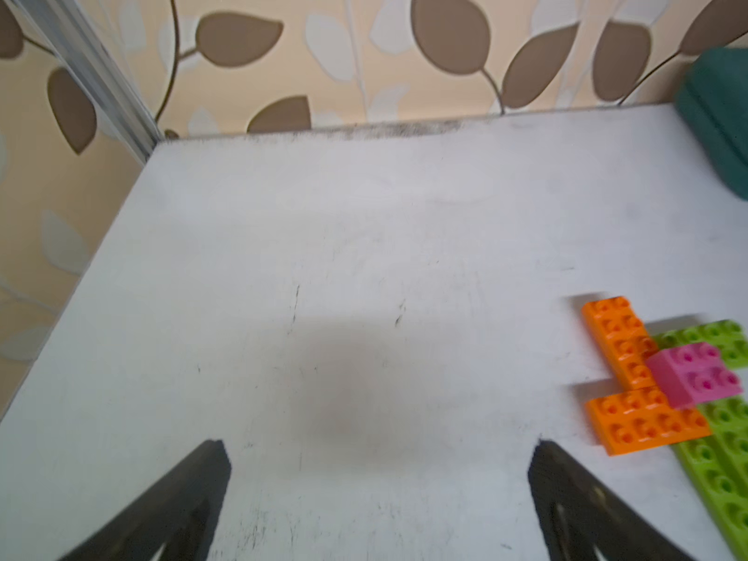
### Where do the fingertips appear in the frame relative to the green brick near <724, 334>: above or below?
Below

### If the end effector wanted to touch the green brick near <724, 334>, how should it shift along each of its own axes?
Right 24.9 cm / down 4.6 cm / forward 12.1 cm

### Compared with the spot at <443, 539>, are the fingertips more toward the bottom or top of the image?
Top

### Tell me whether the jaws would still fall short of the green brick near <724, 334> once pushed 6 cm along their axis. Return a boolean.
True

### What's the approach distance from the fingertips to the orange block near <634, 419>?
7.7 cm

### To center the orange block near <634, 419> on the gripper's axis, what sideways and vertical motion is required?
Right 16.3 cm / down 7.6 cm

